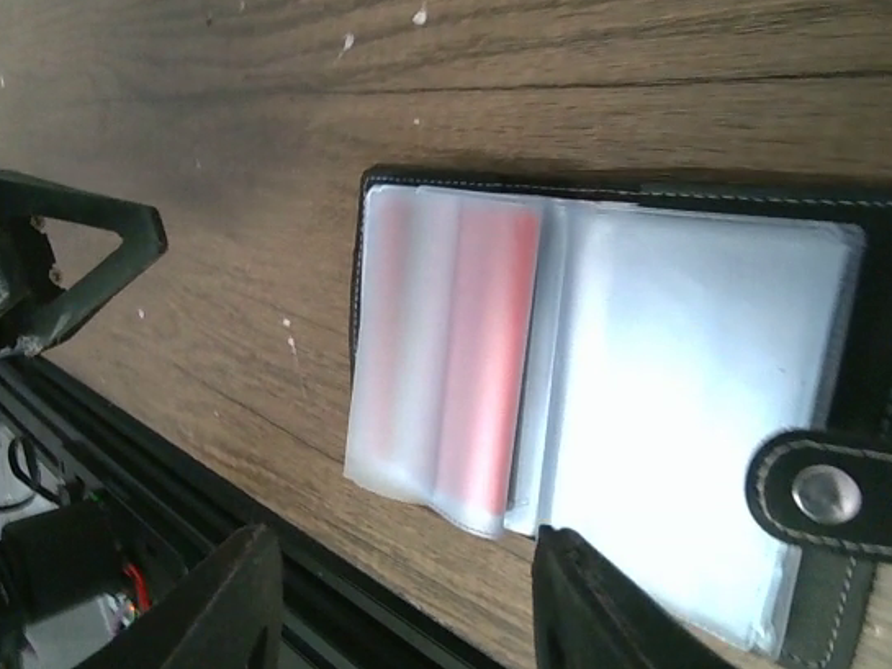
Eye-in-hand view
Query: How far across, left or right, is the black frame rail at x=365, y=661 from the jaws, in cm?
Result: Left: 1.6 centimeters.
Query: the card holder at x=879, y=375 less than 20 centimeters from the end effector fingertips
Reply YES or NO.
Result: YES.
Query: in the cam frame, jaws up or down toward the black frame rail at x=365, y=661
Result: Down.
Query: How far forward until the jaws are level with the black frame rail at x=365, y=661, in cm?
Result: 10.7 centimeters.
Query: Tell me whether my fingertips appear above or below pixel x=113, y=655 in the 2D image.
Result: Above.
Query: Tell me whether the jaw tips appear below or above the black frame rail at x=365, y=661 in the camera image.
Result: Above.
